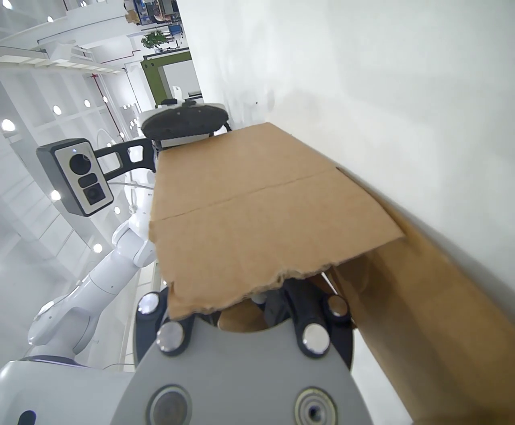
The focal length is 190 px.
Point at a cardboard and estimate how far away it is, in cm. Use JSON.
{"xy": [249, 210], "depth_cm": 7.5}
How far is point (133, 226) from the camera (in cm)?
40.6
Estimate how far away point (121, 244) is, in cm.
44.7
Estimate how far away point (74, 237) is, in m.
4.204
